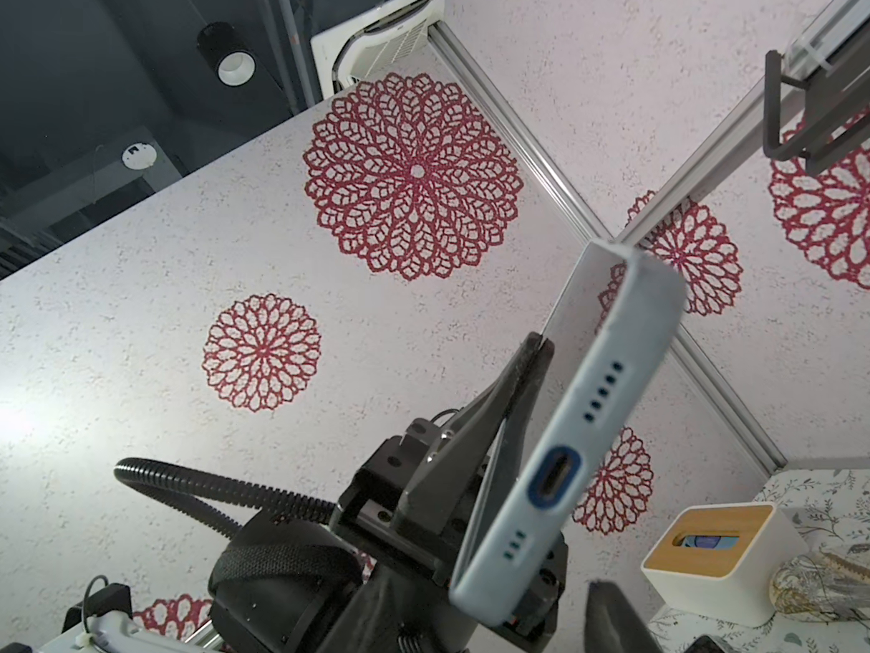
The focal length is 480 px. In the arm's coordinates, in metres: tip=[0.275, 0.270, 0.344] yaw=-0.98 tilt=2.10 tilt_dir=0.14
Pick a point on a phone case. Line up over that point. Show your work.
Phone case: at (596, 393)
Where the gripper would land: (486, 609)
Error right in the picture ~ 0.038 m
Error up in the picture ~ -0.023 m (measured parallel to the ground, though from here the point appears above the landing spot)
Picture right, in the arm's axes = (cos(yaw), sin(yaw)) = (cos(-0.98), sin(-0.98)) = (0.557, -0.830)
Picture up, in the arm's axes = (-sin(yaw), cos(yaw)) = (0.830, 0.557)
Move = error right * picture right + error up * picture up = 0.038 * (0.557, -0.830) + (-0.023) * (0.830, 0.557) = (0.002, -0.044) m
Target = tip + move = (0.275, 0.270) + (0.002, -0.044) = (0.277, 0.226) m
Length of the move = sqrt(0.002**2 + (-0.044)**2) = 0.044 m
Already lined up (within 0.02 m)? 0.044 >= 0.02, so no
